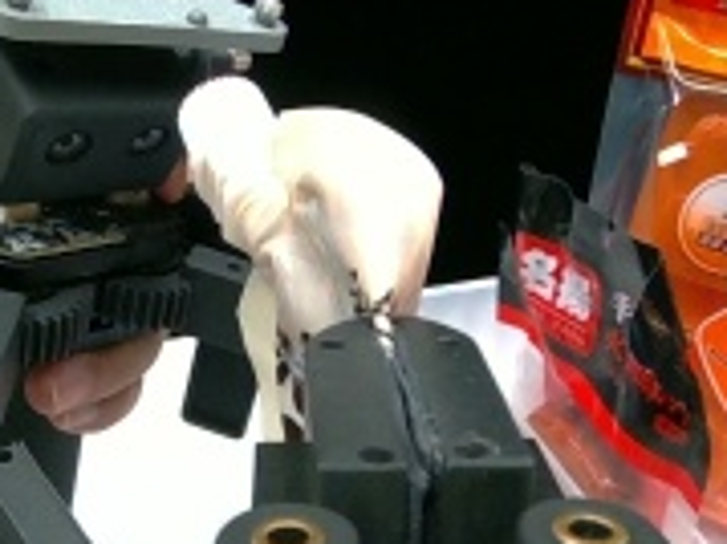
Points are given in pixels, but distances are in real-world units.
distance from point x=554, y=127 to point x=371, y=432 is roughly 980 millimetres
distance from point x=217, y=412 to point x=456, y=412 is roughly 150 millimetres
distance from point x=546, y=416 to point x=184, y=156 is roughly 175 millimetres
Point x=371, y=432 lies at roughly 82 millimetres from the camera.
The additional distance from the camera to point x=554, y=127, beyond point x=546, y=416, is 707 millimetres.
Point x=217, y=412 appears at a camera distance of 228 millimetres.
